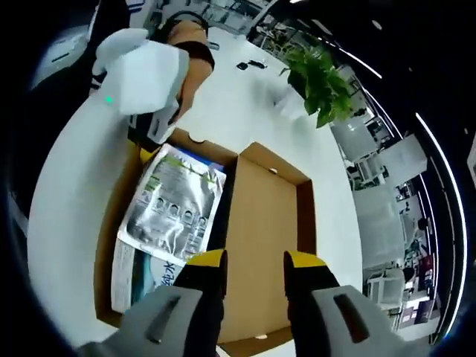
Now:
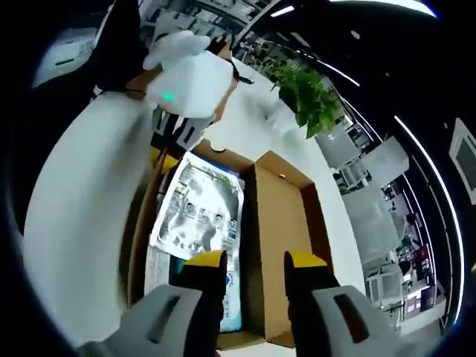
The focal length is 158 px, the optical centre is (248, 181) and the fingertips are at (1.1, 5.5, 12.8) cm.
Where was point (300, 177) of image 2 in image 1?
[294, 173]
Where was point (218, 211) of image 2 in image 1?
[188, 207]
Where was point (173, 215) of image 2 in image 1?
[142, 210]
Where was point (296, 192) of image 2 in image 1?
[291, 188]
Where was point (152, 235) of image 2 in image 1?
[120, 229]
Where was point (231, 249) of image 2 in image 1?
[197, 248]
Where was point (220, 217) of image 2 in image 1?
[190, 214]
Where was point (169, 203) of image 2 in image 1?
[139, 198]
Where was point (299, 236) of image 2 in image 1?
[285, 237]
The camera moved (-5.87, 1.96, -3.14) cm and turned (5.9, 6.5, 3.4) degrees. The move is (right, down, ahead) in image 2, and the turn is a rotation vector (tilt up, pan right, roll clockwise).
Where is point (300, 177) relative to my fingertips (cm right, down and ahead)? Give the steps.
Match in image 1: (294, 173)
Lens distortion: small
Without the rotation = (294, 173) rotated by (-5.9, -6.5, -3.4) degrees = (275, 187)
Parallax in x = 275 − 300 = -25 px
Pixels from centre = 275 − 248 = 27 px
Depth = (focal length × move right − pixels from centre × move ahead) ÷ parallax = (158 × (-5.87) − 27 × (-3.14)) ÷ (-25) = (-927.46 − (-84.78)) ÷ (-25) = -842.68 ÷ (-25) = 33.7 cm
Right of the camera ≈ 11.6 cm
Down from the camera ≈ -0.9 cm
Offset = (right, down, depth) − fingertips = (11.6, -0.9, 33.7) − (1.1, 5.5, 12.8) = (10.5, -6.4, 20.9) cm
If I closed now, would that point be between the fingertips? no
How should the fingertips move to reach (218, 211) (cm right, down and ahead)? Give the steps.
Match in image 1: (188, 207)
Lens distortion: small
Without the rotation = (188, 207) rotated by (-5.9, -6.5, -3.4) degrees = (167, 230)
Parallax in x = 167 − 218 = -51 px
Pixels from centre = 167 − 248 = -81 px
Depth = (focal length × move right − pixels from centre × move ahead) ÷ parallax = (158 × (-5.87) − (-81) × (-3.14)) ÷ (-51) = (-927.46 − 254.34) ÷ (-51) = -1181.8 ÷ (-51) = 23.2 cm
Right of the camera ≈ -4.6 cm
Down from the camera ≈ 4.5 cm
Offset = (right, down, depth) − fingertips = (-4.6, 4.5, 23.2) − (1.1, 5.5, 12.8) = (-5.7, -1.0, 10.4) cm
If I closed now, would that point be between the fingertips? no
